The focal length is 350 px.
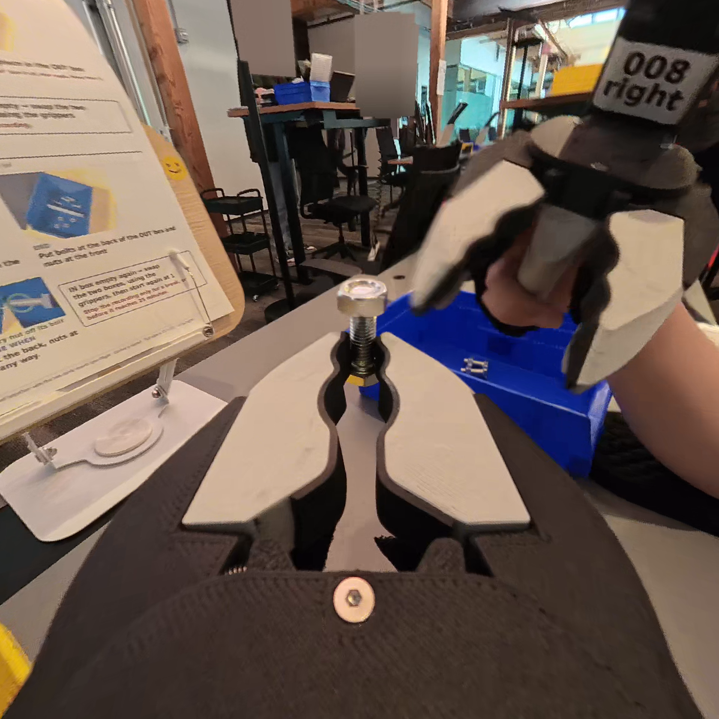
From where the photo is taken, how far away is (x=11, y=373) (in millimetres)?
278

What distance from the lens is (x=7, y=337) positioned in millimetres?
279

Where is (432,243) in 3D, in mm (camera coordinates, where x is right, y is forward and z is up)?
(29, 136, 47)

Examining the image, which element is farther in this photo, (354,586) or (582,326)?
(582,326)

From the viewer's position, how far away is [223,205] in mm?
2307

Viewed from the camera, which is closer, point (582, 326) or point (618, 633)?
point (618, 633)

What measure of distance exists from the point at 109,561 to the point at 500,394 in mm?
330

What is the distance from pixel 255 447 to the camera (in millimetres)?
80

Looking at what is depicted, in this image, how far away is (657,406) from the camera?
28.8cm

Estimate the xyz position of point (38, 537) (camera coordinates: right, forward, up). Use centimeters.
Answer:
(-30.6, 33.7, -16.9)

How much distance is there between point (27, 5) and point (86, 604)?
505mm

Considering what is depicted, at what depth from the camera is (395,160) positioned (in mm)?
4028

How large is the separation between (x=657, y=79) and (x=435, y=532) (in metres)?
0.21

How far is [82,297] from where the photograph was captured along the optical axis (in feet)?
1.04

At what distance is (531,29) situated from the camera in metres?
4.87

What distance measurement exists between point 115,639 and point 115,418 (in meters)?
0.52

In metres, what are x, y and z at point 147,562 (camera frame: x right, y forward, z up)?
(-0.035, 0.059, -0.034)

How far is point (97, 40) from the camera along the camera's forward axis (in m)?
3.31

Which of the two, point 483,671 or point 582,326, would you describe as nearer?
point 483,671

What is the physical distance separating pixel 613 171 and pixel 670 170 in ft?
0.08

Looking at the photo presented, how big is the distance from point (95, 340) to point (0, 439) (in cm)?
9.9
